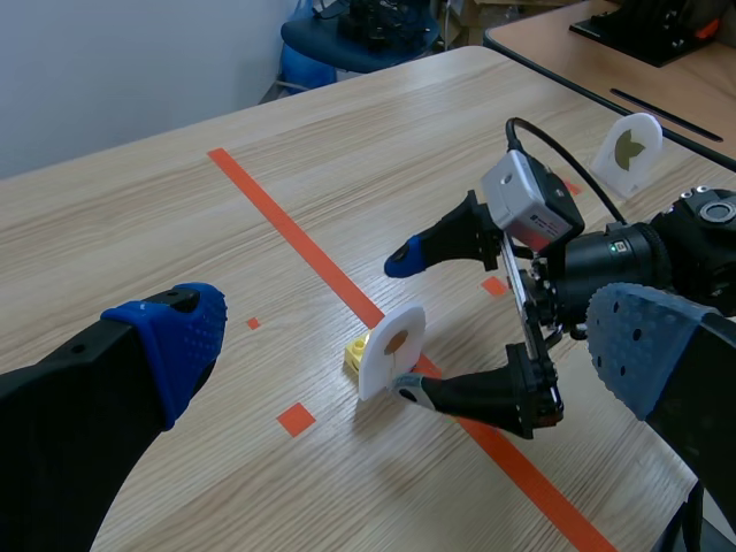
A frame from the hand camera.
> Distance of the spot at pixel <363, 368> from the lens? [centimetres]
Approximately 28.9 centimetres.
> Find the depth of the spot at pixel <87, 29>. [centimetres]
It's about 98.5 centimetres away.
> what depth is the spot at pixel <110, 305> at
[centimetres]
36.2 centimetres, roughly.
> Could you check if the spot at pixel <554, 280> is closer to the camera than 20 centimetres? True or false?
False.
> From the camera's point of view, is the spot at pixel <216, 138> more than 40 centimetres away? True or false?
True.
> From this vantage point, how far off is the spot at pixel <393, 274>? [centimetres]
Estimated at 34.4 centimetres.
